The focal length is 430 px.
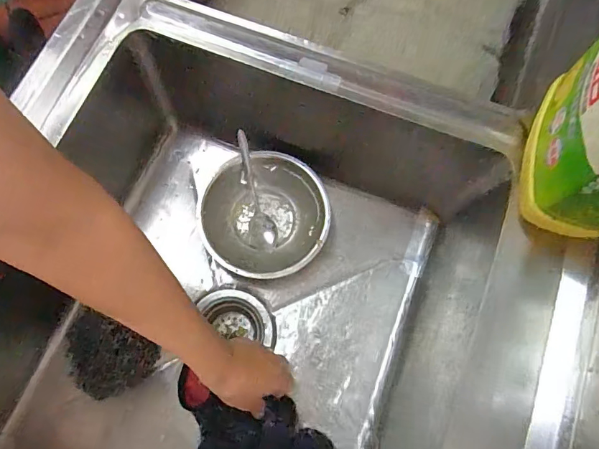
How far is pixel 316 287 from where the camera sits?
0.570 metres

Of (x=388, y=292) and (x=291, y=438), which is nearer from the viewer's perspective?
(x=291, y=438)

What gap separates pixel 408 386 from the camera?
539 millimetres

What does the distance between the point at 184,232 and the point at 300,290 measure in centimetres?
17.7

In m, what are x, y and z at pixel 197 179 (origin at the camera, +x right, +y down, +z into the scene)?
(-0.143, -0.063, 0.593)

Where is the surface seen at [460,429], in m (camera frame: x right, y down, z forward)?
(0.177, 0.228, 0.504)

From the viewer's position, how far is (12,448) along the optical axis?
0.472 metres

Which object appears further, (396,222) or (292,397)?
(396,222)

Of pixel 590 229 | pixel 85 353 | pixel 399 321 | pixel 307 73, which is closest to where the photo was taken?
pixel 590 229

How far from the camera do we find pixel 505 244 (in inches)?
18.37

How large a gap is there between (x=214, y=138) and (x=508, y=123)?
36.1 centimetres

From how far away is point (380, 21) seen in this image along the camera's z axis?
0.587m

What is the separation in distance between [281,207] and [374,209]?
12.8 cm

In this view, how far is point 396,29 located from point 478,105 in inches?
8.88

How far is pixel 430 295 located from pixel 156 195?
1.274 feet

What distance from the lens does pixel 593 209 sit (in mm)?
330

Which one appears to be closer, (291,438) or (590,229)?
(590,229)

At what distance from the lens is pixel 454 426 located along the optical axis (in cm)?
50.7

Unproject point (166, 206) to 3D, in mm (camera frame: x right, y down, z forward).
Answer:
(-186, -26, 587)

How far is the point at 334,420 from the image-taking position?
52.6 cm

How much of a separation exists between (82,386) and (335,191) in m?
0.399

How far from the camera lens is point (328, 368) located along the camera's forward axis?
54.5 cm

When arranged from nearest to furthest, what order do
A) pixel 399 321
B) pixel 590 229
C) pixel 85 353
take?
pixel 590 229
pixel 85 353
pixel 399 321
